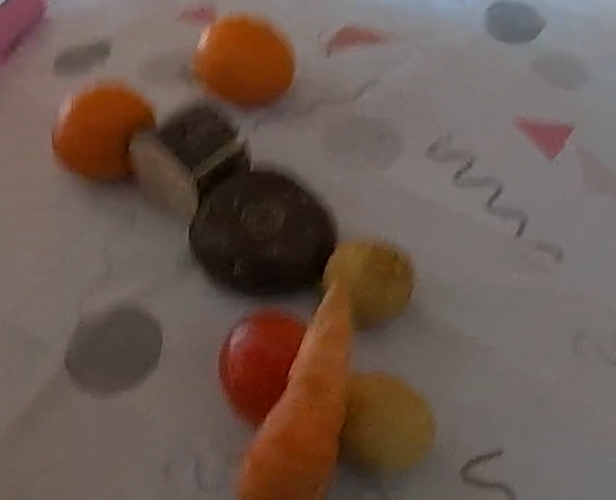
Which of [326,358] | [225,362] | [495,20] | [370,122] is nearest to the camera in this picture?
[326,358]

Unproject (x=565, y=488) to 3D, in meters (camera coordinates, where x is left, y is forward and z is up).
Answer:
(-0.072, 0.141, -0.060)

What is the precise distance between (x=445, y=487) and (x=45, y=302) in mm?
139

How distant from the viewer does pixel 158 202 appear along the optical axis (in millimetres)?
208

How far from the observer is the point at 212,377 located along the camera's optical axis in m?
0.164

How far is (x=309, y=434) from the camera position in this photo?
12.5 cm

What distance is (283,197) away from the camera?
7.10 inches

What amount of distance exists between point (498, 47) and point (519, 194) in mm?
105

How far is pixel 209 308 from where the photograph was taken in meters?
0.179

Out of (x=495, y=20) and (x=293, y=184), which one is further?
(x=495, y=20)

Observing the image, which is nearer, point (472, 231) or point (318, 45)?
point (472, 231)

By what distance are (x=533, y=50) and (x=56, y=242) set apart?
0.233 metres

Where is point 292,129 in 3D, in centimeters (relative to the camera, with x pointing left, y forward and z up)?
(0.6, 23.5, 4.9)

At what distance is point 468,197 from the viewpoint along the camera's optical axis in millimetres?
209

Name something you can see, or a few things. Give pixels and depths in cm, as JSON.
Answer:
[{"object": "dark round fruit", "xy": [261, 230], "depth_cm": 17.4}, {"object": "red tomato", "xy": [257, 363], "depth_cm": 14.6}, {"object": "carrot", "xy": [305, 411], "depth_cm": 12.6}]

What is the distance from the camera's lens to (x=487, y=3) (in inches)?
11.27

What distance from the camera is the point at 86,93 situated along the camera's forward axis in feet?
0.670

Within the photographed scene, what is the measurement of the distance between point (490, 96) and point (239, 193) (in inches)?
5.18
